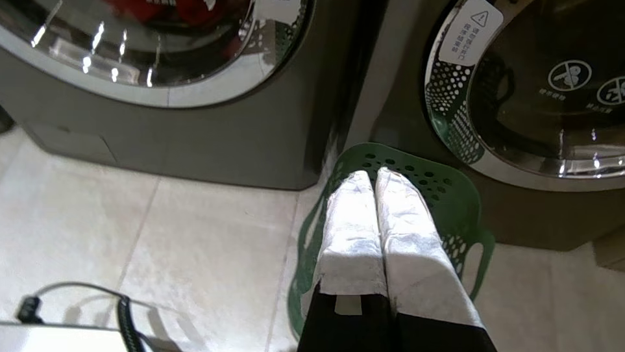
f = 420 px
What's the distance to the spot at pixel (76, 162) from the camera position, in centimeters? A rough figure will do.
Close to 105 centimeters.
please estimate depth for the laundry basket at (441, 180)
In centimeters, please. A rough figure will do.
Roughly 80 centimeters from the viewpoint.
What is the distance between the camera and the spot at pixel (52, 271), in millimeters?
Roughly 926 millimeters.
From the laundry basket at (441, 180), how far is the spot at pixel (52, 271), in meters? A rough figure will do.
Just about 0.84 meters.
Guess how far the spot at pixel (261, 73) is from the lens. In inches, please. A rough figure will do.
Its depth is about 27 inches.
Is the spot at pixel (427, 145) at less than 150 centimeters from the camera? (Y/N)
Y
